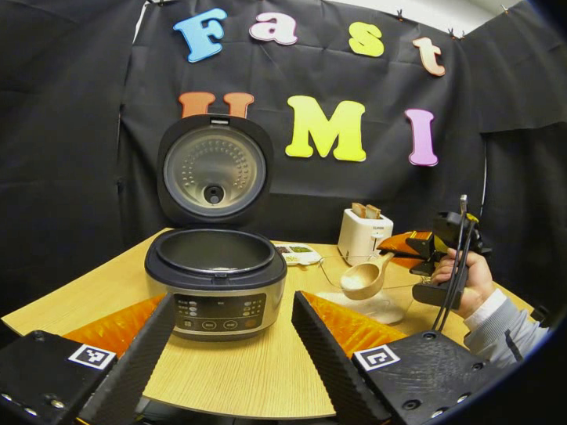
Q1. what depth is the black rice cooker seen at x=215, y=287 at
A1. 29.1cm

